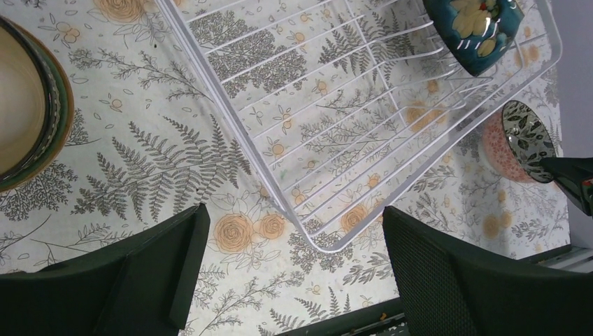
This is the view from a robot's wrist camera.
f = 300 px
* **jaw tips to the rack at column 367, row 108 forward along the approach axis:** 0.22 m.
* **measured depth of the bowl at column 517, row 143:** 0.38 m.
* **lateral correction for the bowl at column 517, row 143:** Right.
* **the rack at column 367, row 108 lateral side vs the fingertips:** Right.
